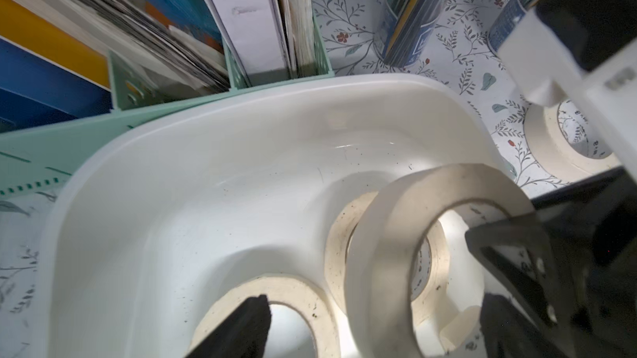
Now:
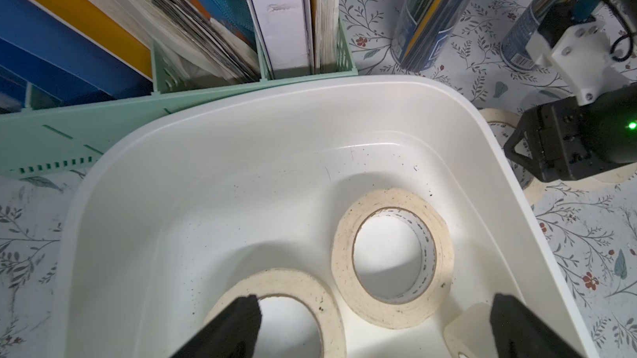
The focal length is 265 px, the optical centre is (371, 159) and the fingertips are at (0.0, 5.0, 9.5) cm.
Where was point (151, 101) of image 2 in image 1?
[110, 119]
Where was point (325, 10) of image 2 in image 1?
[296, 9]
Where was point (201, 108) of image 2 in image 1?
[170, 119]
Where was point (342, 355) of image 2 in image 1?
out of view
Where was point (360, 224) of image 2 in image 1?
[353, 228]
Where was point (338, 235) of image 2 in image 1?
[331, 239]
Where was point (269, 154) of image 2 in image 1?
[253, 160]
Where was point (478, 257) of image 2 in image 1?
[472, 258]
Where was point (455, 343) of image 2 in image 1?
[450, 347]
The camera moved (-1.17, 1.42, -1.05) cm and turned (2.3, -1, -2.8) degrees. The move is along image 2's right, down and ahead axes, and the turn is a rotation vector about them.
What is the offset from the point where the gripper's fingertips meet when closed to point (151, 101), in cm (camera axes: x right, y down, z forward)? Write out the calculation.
Same point in image 1: (110, 119)
Lens distortion: small
With the camera's turn undone = (110, 119) rotated by (-2.3, 1, 2.8) degrees = (122, 118)
Parallax in x = 122 − 151 = -29 px
Pixels from centre = 122 − 371 = -249 px
Depth = (focal length × move right − pixels from centre × move ahead) ÷ parallax = (265 × (-1.17) − (-249) × (-1.05)) ÷ (-29) = (-310.05 − 261.45) ÷ (-29) = -571.5 ÷ (-29) = 19.7 cm
Right of the camera ≈ -16.5 cm
Down from the camera ≈ -4.1 cm
From the fingertips = (right, down, depth) − fingertips = (-16.5, -4.1, 19.7) − (0.0, 5.0, 9.5) = (-16.5, -9.1, 10.2) cm
Would the fingertips close on that exact spot? no
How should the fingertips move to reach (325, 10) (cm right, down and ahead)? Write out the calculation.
Same point in image 1: (296, 9)
Lens distortion: small
With the camera's turn undone = (296, 9) rotated by (-2.3, 1, 2.8) degrees = (309, 20)
Parallax in x = 309 − 325 = -16 px
Pixels from centre = 309 − 371 = -62 px
Depth = (focal length × move right − pixels from centre × move ahead) ÷ parallax = (265 × (-1.17) − (-62) × (-1.05)) ÷ (-16) = (-310.05 − 65.1) ÷ (-16) = -375.15 ÷ (-16) = 23.4 cm
Right of the camera ≈ -4.1 cm
Down from the camera ≈ -12.4 cm
From the fingertips = (right, down, depth) − fingertips = (-4.1, -12.4, 23.4) − (0.0, 5.0, 9.5) = (-4.1, -17.4, 13.9) cm
Would the fingertips close on that exact spot? no
